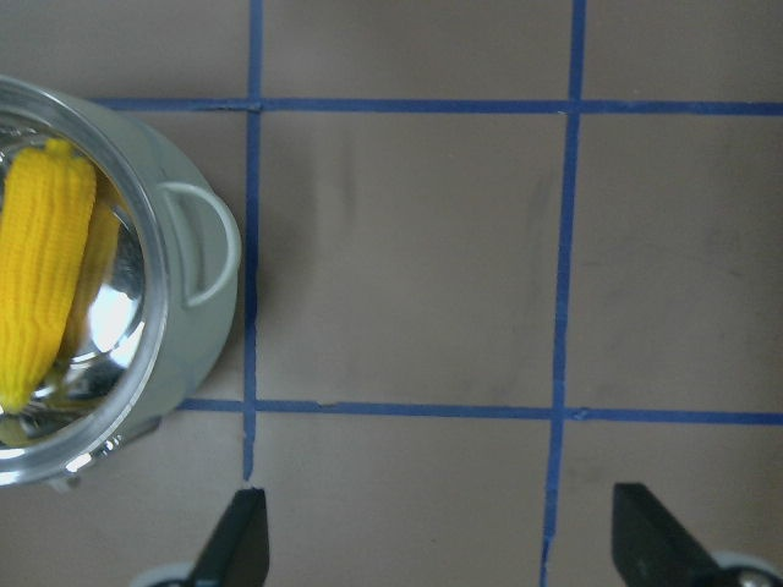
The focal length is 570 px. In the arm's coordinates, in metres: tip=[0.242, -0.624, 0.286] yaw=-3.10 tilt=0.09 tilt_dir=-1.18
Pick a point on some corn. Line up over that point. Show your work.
Corn: pixel (50, 184)
Going straight down, the gripper lands at: (424, 361)
Error right in the image ≈ -0.230 m
Error up in the image ≈ 0.129 m
Image right, in the arm's axes = (cos(yaw), sin(yaw)) = (cos(-3.10), sin(-3.10)) = (-0.999, -0.042)
Image up, in the arm's axes = (-sin(yaw), cos(yaw)) = (0.042, -0.999)
Move = error right × image right + error up × image up = -0.230 × (-0.999, -0.042) + 0.129 × (0.042, -0.999) = (0.235, -0.119) m
New position = tip + move = (0.242, -0.624) + (0.235, -0.119) = (0.477, -0.743) m
Distance to move = √(0.235² + (-0.119)²) = 0.263 m
Lined up before the move (within 0.02 m)? 0.263 ≥ 0.02, so no
